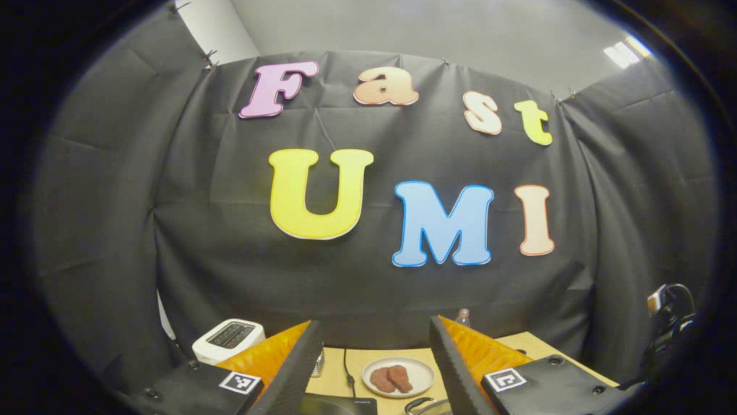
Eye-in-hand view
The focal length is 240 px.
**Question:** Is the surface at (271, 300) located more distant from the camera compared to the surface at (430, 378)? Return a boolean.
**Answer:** True

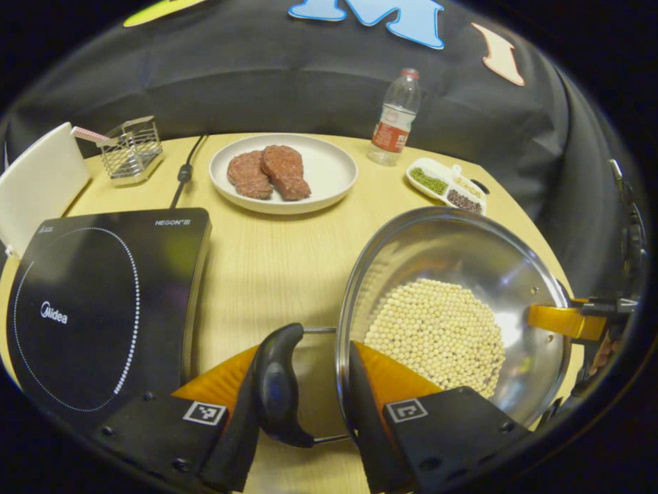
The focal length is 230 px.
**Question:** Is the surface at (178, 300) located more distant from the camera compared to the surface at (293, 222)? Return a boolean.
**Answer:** False

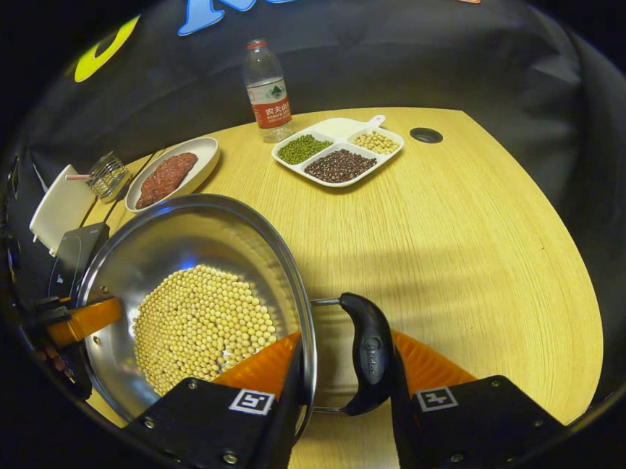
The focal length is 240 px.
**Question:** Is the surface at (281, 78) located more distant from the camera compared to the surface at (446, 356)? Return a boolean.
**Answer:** True

